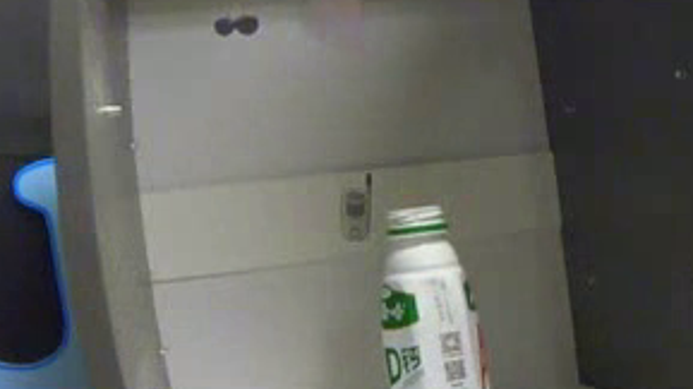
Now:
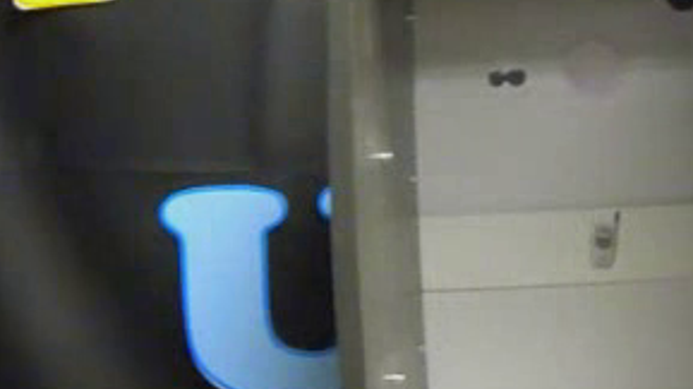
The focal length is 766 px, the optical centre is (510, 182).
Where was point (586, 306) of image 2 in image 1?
[341, 284]
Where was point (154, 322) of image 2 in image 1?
out of view
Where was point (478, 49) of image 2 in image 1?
out of view
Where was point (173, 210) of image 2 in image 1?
out of view
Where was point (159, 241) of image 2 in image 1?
out of view
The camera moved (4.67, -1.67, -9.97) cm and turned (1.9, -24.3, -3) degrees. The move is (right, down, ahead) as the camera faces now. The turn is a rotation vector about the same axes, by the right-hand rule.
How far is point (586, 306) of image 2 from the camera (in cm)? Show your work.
Match in image 1: (341, 284)
Lens distortion: too large to triangulate
Depth: about 72.9 cm
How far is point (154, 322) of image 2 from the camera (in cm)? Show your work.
Match in image 1: out of view, so can't triangulate
Depth: about 87.7 cm
